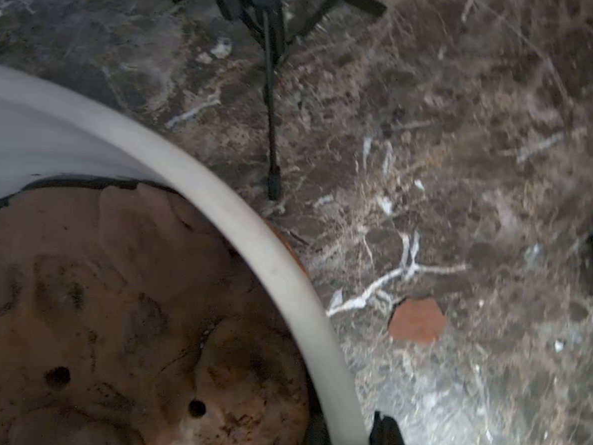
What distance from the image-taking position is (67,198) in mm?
151

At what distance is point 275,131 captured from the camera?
260mm

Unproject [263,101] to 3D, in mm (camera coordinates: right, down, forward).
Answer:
(-21, -84, 265)

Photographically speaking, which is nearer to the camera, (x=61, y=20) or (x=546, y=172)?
(x=546, y=172)

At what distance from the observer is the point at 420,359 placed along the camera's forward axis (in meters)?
0.230

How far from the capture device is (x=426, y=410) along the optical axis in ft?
0.737

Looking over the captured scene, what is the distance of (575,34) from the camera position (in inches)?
10.19

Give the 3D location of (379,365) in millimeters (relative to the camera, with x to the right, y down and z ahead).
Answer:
(60, 96, 232)

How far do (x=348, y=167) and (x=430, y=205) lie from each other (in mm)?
68

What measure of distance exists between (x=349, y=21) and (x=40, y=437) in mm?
294

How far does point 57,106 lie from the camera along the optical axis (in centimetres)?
9.0

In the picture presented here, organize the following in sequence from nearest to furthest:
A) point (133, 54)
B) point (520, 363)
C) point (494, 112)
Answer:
point (520, 363) < point (494, 112) < point (133, 54)

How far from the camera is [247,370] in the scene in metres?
0.134

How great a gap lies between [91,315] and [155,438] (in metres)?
0.051

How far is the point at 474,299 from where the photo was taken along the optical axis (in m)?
0.233

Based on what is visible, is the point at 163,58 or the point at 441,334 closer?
the point at 441,334

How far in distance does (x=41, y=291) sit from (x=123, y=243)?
3.6 cm

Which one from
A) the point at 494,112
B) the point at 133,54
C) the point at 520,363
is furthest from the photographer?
the point at 133,54

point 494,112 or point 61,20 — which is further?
point 61,20

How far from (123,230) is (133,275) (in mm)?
17

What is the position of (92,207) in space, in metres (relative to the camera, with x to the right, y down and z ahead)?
(-0.077, -0.005, 0.148)

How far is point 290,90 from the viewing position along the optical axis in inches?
10.45
